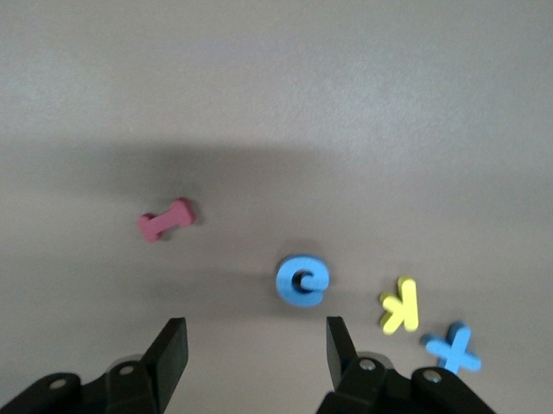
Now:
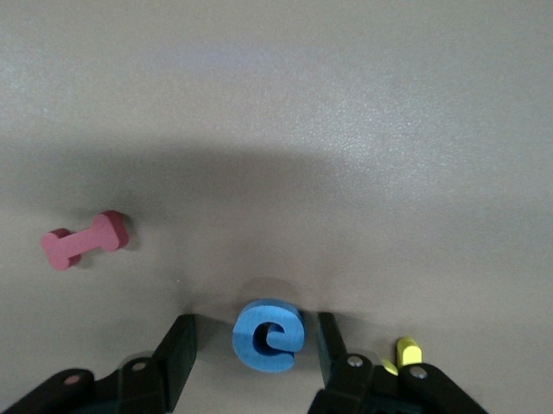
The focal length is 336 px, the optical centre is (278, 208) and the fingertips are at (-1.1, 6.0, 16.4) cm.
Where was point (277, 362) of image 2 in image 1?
[310, 298]
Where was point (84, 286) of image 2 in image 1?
[168, 253]
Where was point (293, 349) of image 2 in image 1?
[321, 288]
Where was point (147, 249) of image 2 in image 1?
[210, 224]
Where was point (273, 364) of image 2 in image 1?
[307, 300]
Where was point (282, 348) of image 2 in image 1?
[313, 288]
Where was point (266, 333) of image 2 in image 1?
[300, 278]
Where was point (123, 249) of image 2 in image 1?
[194, 224]
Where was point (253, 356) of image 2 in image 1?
[292, 295]
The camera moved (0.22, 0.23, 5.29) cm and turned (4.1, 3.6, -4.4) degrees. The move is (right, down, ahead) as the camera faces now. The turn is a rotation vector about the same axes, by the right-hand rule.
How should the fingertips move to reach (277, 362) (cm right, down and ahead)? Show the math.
Same point in image 1: (310, 298)
Lens distortion: small
Without the rotation = (310, 298) rotated by (-4.1, -3.6, 4.4) degrees = (281, 325)
Disparity in y = 325 - 362 = -37 px
Pixels from centre = 325 - 208 = 117 px
Depth = (focal length * move down - pixels from centre * move ahead) / disparity = (336 * 0.23 - 117 * 5.29) / (-37) = (77.28 - 618.93) / (-37) = -541.65 / (-37) = 14.6 cm
Right of the camera = (x - centre x) * depth / focal length = (277 - 278) * 14.6 / 336 = 0.0 cm
Down from the camera = (y - centre y) * depth / focal length = (362 - 208) * 14.6 / 336 = 6.7 cm
From the fingertips = (right, down, depth) - fingertips = (0.0, 6.7, 14.6) - (-1.1, 6.0, 16.4) = (1.1, 0.7, -1.8) cm
Would closing now pinch that exact spot? yes
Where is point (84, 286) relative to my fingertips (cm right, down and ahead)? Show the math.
Same point in image 1: (168, 253)
Lens distortion: small
Without the rotation = (168, 253) rotated by (-4.1, -3.6, 4.4) degrees = (138, 269)
Disparity in x = 138 - 84 = 54 px
Pixels from centre = 138 - 278 = -140 px
Depth = (focal length * move right - pixels from centre * move ahead) / disparity = (336 * 0.22 - (-140) * 5.29) / 54 = (73.92 - (-740.6)) / 54 = 814.52 / 54 = 15.1 cm
Right of the camera = (x - centre x) * depth / focal length = (84 - 278) * 15.1 / 336 = -8.7 cm
Down from the camera = (y - centre y) * depth / focal length = (286 - 208) * 15.1 / 336 = 3.5 cm
From the fingertips = (right, down, depth) - fingertips = (-8.7, 3.5, 15.1) - (-1.1, 6.0, 16.4) = (-7.6, -2.5, -1.3) cm
Would closing now pinch that exact spot? no
